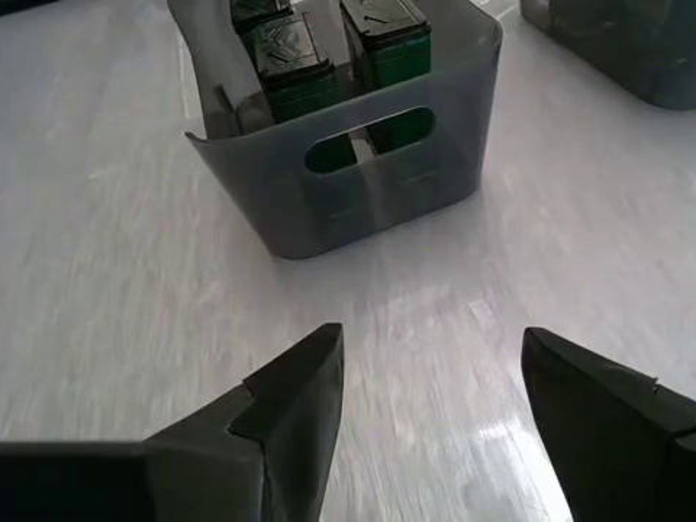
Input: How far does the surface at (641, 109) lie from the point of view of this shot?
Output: 10.5 in
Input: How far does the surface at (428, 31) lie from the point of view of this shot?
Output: 7.9 in
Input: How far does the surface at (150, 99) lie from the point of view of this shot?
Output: 15.4 in
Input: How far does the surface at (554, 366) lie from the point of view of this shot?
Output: 3.4 in
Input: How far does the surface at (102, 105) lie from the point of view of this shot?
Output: 15.8 in
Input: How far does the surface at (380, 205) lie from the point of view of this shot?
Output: 9.1 in
